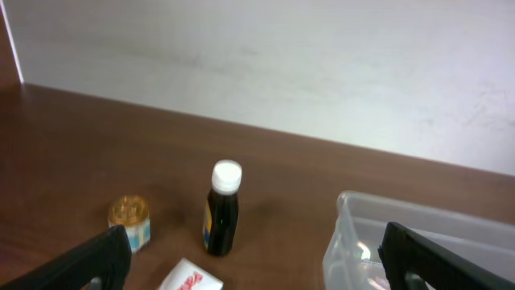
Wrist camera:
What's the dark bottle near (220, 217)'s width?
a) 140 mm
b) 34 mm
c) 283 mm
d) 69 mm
b
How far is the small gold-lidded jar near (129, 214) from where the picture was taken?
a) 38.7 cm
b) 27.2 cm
b
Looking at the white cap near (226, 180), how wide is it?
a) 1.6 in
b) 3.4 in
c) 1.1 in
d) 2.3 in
c
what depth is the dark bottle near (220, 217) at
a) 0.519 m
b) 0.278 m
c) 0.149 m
b
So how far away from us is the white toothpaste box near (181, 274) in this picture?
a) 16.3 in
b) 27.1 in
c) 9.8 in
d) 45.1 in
c
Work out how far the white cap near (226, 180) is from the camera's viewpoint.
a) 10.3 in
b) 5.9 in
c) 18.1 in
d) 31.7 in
a
